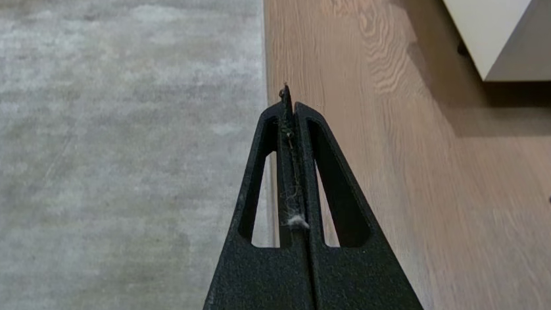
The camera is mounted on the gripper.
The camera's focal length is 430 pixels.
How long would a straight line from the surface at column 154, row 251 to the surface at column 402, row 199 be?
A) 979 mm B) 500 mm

B)

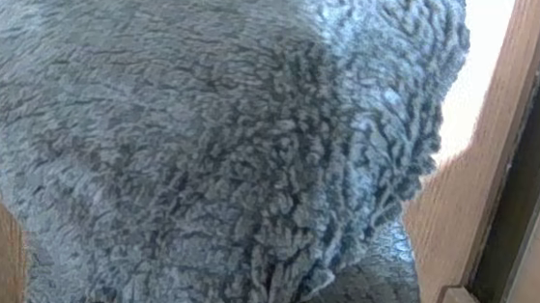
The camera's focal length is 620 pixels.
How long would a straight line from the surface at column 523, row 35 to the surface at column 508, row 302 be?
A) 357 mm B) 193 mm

B)

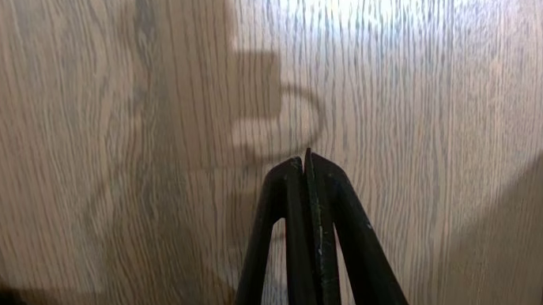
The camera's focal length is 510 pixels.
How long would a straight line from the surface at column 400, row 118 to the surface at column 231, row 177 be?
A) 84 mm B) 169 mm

B)

